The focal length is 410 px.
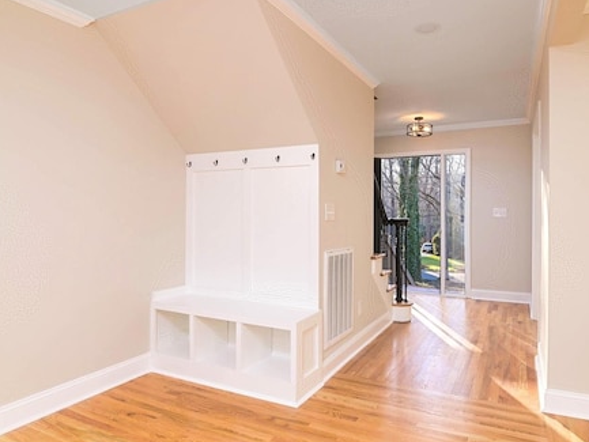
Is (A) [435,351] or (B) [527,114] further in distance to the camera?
(B) [527,114]

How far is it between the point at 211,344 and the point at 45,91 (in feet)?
6.40

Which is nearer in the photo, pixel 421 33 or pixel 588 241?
pixel 588 241

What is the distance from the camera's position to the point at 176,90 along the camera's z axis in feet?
9.54

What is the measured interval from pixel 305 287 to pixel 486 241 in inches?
151

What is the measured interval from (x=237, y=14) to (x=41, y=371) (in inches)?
91.4

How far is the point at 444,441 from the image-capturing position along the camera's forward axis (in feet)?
6.89

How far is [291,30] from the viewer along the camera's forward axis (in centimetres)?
253

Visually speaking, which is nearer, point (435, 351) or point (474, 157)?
point (435, 351)

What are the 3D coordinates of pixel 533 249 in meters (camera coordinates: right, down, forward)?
(2.56, 0.30, 4.37)

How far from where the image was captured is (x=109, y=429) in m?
2.26

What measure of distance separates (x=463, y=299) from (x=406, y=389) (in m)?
3.37

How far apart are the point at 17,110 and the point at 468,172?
5.35 m

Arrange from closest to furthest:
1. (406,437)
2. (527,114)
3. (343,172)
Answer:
(406,437), (343,172), (527,114)

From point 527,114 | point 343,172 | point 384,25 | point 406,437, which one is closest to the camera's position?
point 406,437

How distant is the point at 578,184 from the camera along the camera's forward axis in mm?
2319

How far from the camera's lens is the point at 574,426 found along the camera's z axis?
2.21 meters

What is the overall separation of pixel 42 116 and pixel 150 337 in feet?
5.50

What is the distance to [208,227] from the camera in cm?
337

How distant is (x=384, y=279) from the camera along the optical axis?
168 inches

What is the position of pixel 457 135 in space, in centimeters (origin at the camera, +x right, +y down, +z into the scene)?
(236, -124, 595)

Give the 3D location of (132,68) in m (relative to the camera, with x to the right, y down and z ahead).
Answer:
(-1.11, -1.04, 2.86)

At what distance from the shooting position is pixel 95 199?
2.71 metres
